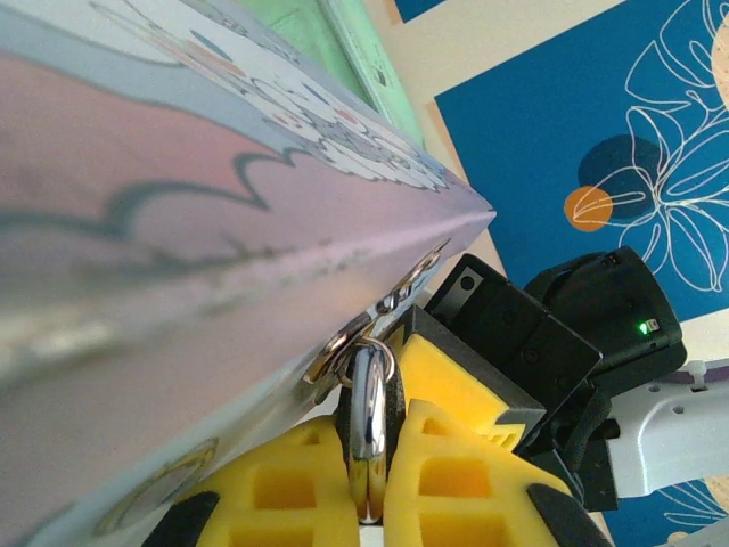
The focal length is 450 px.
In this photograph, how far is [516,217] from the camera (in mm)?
635

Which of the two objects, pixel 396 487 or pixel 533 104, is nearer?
pixel 396 487

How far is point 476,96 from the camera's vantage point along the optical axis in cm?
62.3

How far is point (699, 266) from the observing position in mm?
587

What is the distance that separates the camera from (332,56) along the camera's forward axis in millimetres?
380

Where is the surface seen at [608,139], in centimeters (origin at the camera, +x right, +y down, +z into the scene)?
(32.3, -17.4, 59.1)

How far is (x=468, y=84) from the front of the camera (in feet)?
2.045

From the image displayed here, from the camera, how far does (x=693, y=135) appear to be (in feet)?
1.856

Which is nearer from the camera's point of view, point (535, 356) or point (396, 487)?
point (396, 487)

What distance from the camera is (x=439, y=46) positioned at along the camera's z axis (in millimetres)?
625

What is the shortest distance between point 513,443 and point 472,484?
0.089 meters

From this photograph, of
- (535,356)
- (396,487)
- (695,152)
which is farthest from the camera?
(695,152)

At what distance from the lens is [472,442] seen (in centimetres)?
7.6

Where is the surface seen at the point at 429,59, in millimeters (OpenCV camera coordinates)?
(91, -298, 631)

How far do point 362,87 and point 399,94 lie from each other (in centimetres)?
16.9

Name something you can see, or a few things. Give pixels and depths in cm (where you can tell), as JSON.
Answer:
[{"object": "padlock", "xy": [367, 398], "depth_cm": 7.5}, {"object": "pale blue tin", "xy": [171, 227]}, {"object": "small ring", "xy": [376, 342]}]

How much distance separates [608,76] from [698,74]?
0.336 ft

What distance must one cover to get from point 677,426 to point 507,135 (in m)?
0.467
